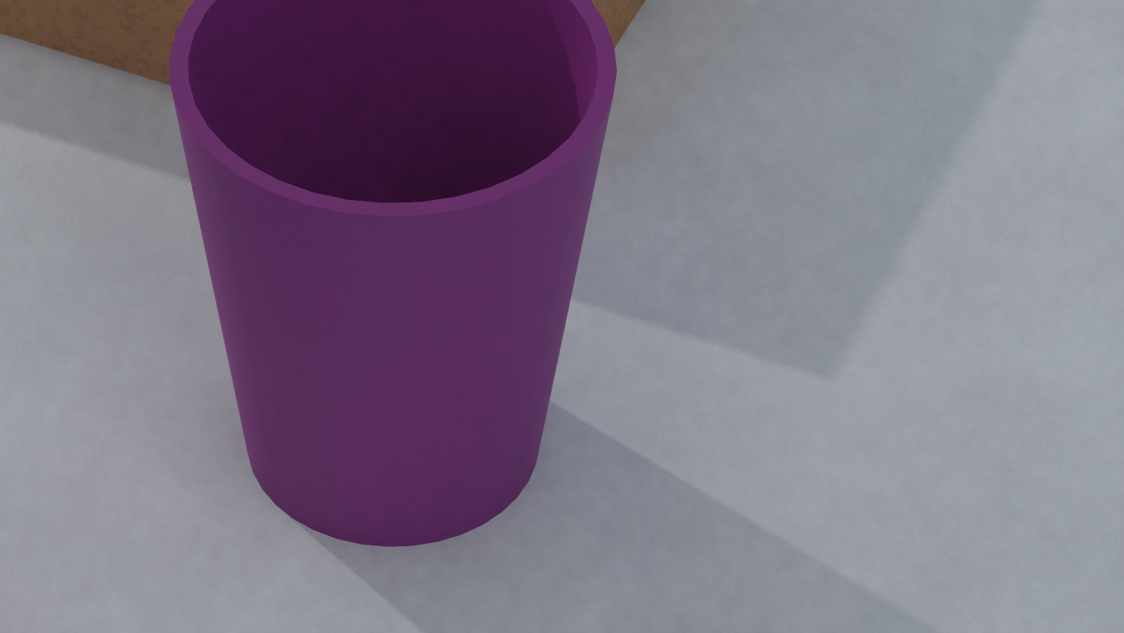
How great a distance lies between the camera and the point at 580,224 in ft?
2.68

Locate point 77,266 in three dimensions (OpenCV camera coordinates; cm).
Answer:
(-8.6, -0.9, 89.9)

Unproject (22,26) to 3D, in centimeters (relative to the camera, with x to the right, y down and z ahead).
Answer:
(-10.0, -5.4, 93.9)

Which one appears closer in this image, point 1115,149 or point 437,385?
point 437,385

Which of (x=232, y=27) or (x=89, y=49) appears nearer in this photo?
(x=232, y=27)

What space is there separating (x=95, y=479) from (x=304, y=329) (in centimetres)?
6.8

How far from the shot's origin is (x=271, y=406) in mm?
834

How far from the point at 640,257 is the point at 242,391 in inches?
3.71

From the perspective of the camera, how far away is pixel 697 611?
842 millimetres

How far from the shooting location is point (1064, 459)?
870 mm

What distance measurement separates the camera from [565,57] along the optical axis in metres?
0.83

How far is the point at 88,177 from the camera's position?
36.05 inches

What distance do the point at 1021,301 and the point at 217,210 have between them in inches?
6.53

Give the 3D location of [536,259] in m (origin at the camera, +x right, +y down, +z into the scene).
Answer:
(-0.004, -0.009, 0.807)

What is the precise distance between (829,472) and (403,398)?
0.09 meters

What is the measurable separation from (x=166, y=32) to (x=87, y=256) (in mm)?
49

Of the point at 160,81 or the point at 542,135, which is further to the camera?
the point at 160,81

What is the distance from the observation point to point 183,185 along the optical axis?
915mm

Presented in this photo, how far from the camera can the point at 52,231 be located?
2.969 feet

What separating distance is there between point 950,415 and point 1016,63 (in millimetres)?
95

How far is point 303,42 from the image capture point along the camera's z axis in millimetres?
841
